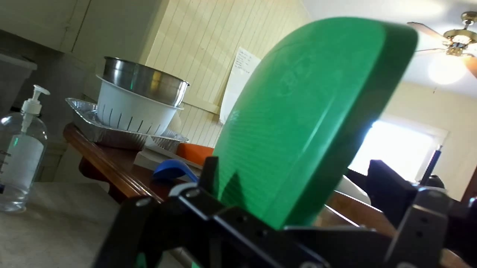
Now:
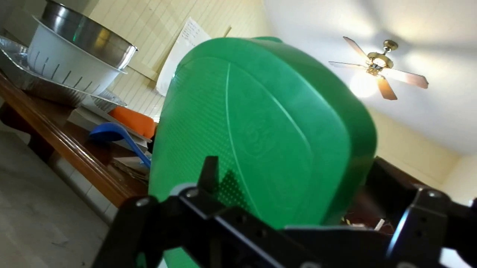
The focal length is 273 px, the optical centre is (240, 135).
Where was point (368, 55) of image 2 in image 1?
[444, 35]
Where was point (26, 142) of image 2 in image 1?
[107, 190]
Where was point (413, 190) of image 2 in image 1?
on the gripper
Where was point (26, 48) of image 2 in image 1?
[97, 105]
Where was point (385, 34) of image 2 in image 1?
[460, 6]
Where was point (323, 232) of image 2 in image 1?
on the gripper
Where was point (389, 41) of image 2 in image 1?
[468, 12]
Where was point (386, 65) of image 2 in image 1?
[471, 40]
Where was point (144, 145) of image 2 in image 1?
hidden
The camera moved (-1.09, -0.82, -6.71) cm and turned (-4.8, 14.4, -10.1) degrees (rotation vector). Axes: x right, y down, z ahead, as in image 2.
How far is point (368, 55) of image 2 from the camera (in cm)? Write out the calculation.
In image 1: (444, 35)
Lens distortion: small
Without the rotation = (444, 35) rotated by (4.8, -14.4, 10.1) degrees = (370, 53)
Disparity in x = 370 - 368 = 2 px, too small to triangulate
Estimated depth ≈ 281.6 cm
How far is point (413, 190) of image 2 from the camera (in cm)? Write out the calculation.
In image 1: it moves with the camera, so can't triangulate
Estimated depth ≈ 12.3 cm
